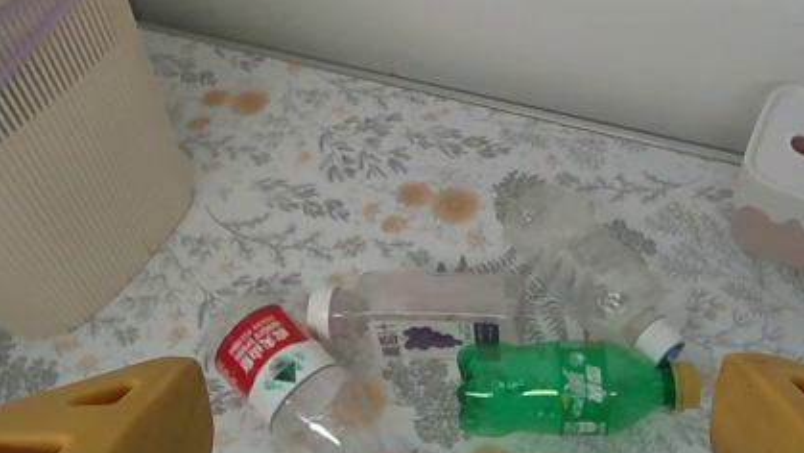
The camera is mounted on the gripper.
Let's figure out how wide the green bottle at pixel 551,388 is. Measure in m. I'd say 0.058 meters.
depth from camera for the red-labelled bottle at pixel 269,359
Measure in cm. It's about 50.4 centimeters away.
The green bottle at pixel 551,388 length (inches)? It's about 6.2 inches long.
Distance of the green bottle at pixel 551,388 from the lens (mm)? It's about 485 millimeters away.
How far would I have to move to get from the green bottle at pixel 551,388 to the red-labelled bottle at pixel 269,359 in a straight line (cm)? Straight line: 18.7 centimeters.
